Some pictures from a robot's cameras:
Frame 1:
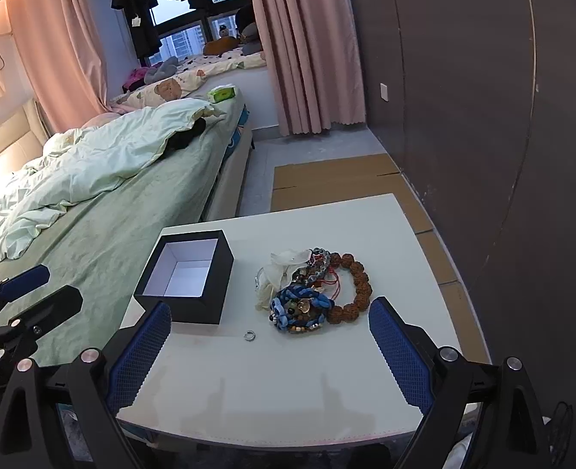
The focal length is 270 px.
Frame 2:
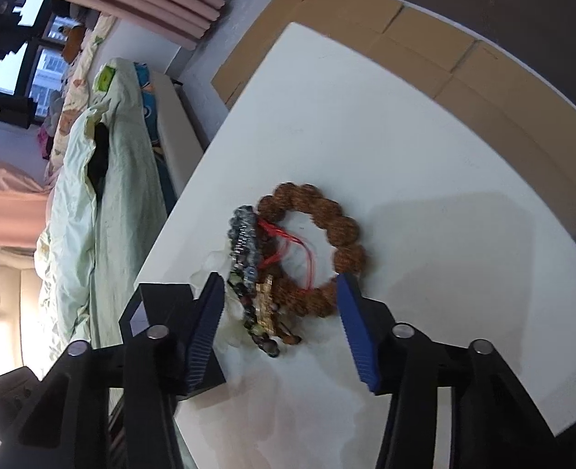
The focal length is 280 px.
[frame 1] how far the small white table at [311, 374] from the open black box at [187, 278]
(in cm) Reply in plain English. Looks like 23.8 cm.
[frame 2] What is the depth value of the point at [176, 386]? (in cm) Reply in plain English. 6.7 cm or so.
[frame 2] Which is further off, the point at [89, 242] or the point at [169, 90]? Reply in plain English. The point at [169, 90] is farther.
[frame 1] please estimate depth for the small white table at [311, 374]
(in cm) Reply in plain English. The small white table at [311, 374] sits about 25.4 cm away.
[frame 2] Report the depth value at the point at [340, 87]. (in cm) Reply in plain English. Its depth is about 18.1 cm.
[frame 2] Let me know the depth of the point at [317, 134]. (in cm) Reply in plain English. I'd estimate 19.5 cm.
